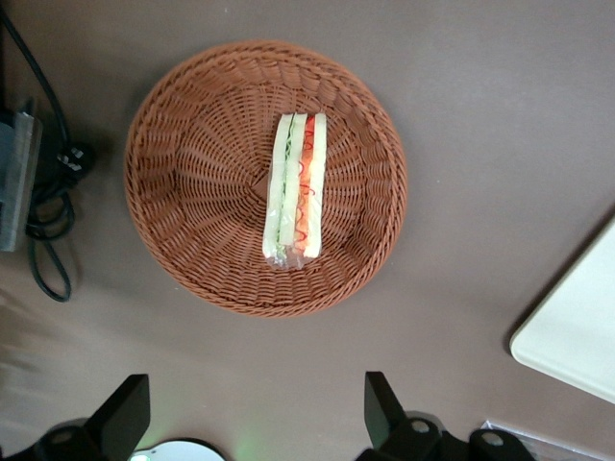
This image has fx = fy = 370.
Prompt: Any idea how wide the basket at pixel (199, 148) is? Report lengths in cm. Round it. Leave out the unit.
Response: 29

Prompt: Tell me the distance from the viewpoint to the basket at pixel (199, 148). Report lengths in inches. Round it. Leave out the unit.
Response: 16

